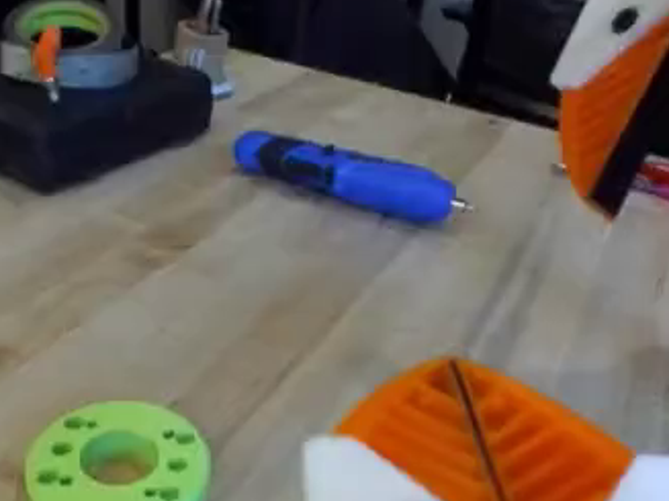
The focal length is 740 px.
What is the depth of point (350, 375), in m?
0.472
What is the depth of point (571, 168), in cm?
28.0
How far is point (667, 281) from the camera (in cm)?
61.6
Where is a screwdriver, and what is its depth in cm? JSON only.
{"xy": [395, 189], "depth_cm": 63.4}
